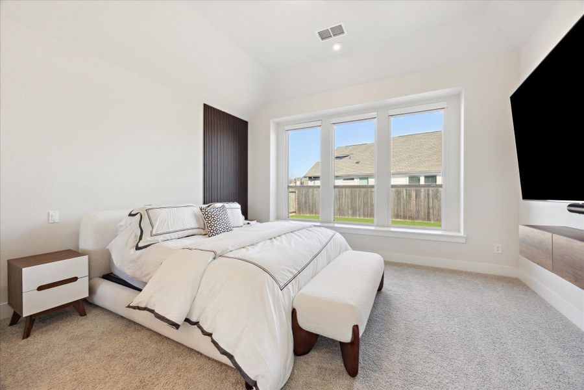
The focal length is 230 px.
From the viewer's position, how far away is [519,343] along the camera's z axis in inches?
64.3

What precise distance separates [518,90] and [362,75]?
2.09 metres

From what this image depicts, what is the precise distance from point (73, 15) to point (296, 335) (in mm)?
3268

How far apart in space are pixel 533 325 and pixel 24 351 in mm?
3767

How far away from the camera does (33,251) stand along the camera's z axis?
2078 mm

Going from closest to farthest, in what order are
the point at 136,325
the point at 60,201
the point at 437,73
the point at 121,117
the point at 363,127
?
1. the point at 136,325
2. the point at 60,201
3. the point at 121,117
4. the point at 437,73
5. the point at 363,127

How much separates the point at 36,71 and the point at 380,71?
393cm

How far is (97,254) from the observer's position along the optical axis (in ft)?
7.41

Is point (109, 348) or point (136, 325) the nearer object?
point (109, 348)

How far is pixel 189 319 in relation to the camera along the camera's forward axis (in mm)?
1470

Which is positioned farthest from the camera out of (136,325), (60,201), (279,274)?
(60,201)

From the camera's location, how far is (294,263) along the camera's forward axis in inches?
67.8

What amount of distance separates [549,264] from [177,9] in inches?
151

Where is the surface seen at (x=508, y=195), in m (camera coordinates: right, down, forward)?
(2.69, 0.00, 2.89)

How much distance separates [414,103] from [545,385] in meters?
3.42

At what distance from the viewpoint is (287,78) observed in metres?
3.97

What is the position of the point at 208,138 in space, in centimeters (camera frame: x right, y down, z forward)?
(-137, -92, 380)

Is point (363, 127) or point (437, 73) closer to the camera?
point (437, 73)

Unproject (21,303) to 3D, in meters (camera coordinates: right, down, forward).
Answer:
(-2.01, 0.80, 1.72)

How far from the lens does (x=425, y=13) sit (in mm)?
2646

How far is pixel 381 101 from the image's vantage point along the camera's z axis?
358 cm

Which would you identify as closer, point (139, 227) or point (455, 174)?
point (139, 227)

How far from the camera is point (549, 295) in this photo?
7.27ft
